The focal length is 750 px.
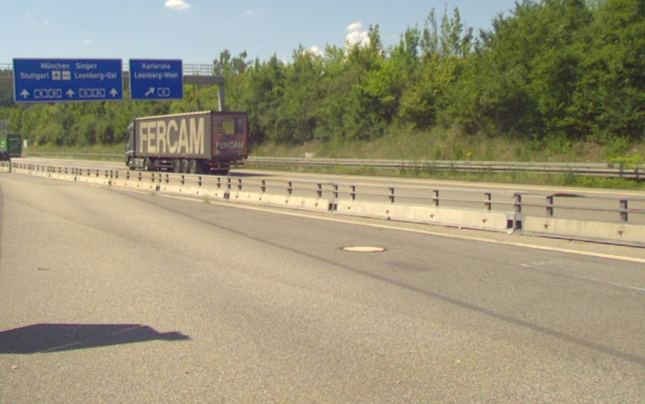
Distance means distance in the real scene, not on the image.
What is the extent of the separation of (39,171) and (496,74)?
2891 centimetres

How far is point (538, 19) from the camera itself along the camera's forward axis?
1673 inches

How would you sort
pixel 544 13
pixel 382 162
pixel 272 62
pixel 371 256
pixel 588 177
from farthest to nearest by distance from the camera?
pixel 272 62
pixel 382 162
pixel 544 13
pixel 588 177
pixel 371 256

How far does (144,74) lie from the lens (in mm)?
63127

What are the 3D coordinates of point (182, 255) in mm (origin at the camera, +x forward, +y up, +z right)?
(10733, -755, -2024)

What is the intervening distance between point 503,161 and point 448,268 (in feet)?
94.9

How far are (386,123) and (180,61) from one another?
823 inches

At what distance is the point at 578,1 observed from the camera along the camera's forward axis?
42.8 m

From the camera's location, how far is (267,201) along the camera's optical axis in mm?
23279

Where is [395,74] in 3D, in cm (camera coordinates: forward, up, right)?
(5565, 904, 520)

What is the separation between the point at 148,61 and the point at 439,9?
2491cm

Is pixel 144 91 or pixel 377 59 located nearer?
pixel 377 59

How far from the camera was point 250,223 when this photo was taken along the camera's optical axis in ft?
54.7

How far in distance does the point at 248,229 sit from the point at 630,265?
701cm

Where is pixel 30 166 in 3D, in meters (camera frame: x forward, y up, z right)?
(50.06, 2.33, -20.36)

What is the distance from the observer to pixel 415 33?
55730mm

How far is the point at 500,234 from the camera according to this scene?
1462cm

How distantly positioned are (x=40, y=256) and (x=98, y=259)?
901 millimetres

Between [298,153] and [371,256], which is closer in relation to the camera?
[371,256]

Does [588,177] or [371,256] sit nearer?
[371,256]

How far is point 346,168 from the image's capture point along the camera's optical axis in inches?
1892

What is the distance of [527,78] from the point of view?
143 feet

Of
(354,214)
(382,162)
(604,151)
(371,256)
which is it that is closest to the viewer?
(371,256)
